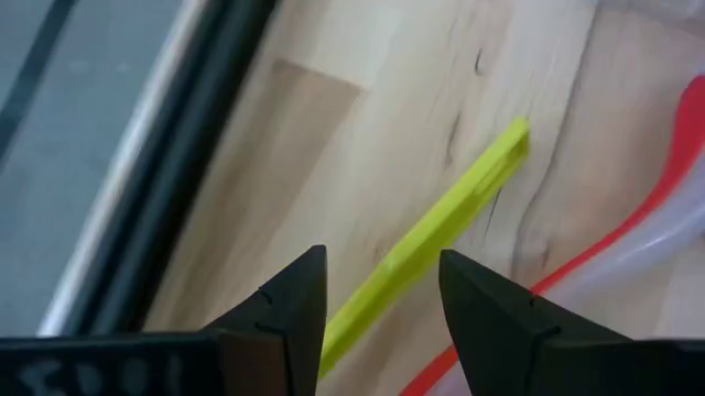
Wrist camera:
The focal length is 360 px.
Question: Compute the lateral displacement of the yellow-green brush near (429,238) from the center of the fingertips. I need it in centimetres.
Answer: right 1.6 cm

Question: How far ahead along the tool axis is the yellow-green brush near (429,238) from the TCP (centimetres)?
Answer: 1.8 cm

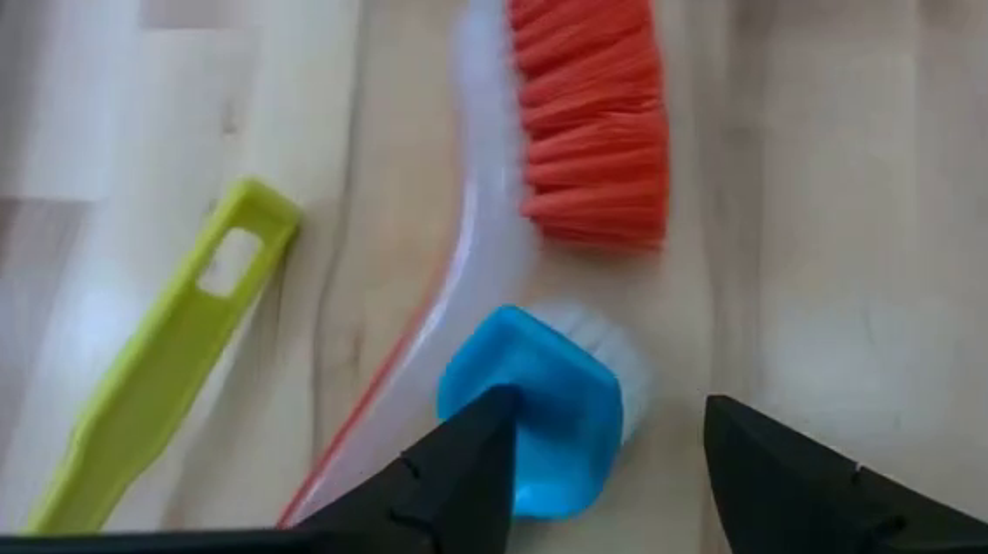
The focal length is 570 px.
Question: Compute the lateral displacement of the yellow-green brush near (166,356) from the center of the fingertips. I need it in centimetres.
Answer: left 11.0 cm

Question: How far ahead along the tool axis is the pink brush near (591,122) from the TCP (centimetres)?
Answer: 4.4 cm

